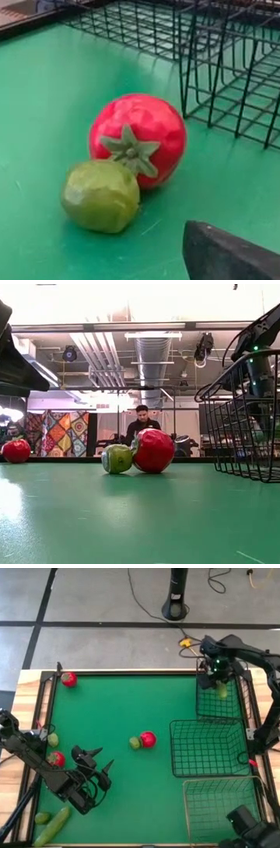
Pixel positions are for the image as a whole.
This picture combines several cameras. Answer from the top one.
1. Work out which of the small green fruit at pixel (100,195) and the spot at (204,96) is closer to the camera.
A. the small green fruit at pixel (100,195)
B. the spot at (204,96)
A
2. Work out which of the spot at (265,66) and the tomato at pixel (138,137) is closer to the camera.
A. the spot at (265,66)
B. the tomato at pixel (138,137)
B
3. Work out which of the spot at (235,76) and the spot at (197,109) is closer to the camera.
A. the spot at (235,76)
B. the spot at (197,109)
B
